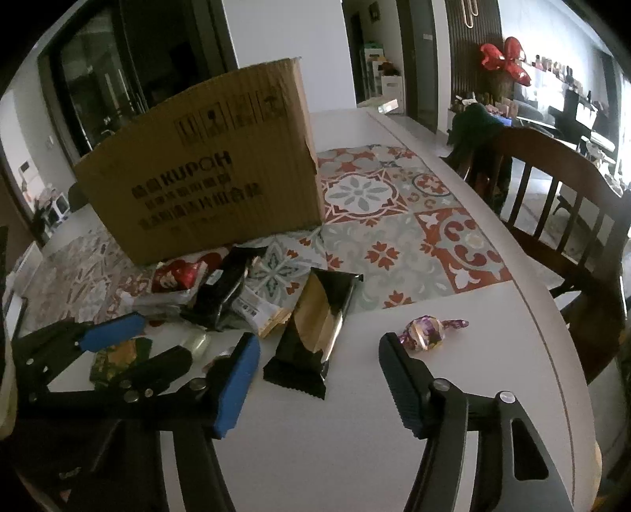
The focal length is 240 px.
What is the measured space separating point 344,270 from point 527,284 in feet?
0.521

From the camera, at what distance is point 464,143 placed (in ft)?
1.017

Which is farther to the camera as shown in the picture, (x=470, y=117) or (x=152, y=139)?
(x=470, y=117)

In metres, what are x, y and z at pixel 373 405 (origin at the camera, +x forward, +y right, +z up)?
(0.121, 0.031, -0.076)

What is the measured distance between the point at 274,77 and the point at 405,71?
3.489 m

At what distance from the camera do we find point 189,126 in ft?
0.435

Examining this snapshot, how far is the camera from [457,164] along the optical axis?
331 mm

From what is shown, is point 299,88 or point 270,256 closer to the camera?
point 299,88

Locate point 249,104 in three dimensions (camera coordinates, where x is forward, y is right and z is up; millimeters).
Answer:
(130, -47, 112)

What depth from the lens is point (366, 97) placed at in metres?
2.929

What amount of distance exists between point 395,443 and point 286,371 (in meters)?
0.077

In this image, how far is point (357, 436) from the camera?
0.110m

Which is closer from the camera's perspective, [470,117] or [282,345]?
[282,345]

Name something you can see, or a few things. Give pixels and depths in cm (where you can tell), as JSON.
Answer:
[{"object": "wooden chair", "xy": [552, 189]}, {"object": "patterned mat", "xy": [394, 221], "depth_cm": 21.7}, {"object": "brown cardboard box", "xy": [205, 177], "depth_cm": 16.8}]

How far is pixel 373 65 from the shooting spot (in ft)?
8.243

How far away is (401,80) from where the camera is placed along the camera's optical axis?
93.86 inches

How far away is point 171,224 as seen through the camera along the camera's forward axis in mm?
197

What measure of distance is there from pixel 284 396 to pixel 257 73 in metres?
0.204
